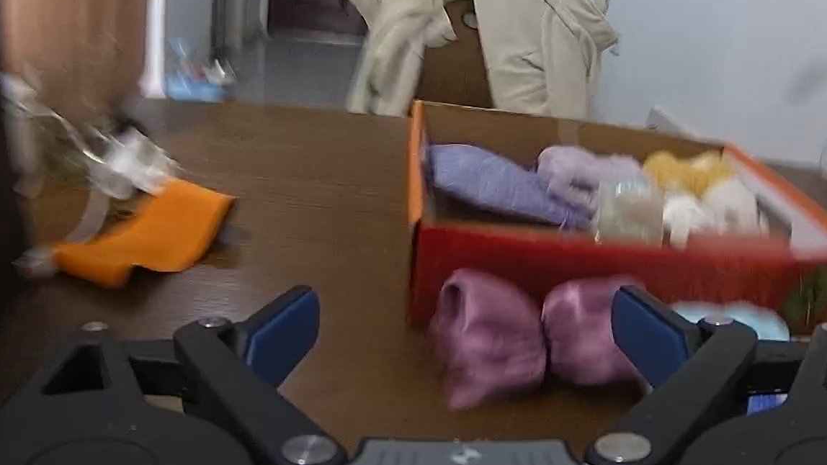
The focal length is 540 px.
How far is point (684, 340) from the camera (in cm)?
10.5
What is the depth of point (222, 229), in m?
0.36
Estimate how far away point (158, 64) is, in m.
2.42
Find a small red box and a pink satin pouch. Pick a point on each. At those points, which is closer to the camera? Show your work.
Small red box: pixel (796, 273), depth ~ 31.5 cm
Pink satin pouch: pixel (484, 325), depth ~ 25.3 cm
Compare the depths: 25.3 < 31.5
Answer: pink satin pouch
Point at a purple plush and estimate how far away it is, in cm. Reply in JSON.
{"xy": [476, 175], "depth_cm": 42.9}
